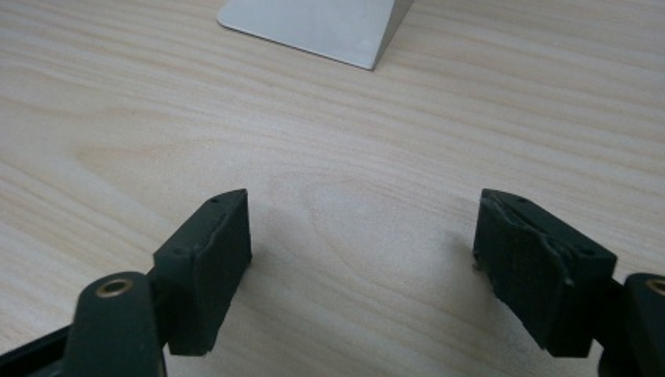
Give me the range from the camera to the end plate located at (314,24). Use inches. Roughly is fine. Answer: Somewhere near 6 in.
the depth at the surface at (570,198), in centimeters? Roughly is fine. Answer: Depth: 12 cm.
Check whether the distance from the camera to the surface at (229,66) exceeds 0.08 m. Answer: yes
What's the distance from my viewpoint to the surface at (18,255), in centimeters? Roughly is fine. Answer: Somewhere near 11 cm.
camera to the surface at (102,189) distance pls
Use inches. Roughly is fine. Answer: 5 in, roughly.
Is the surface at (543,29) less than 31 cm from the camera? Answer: yes
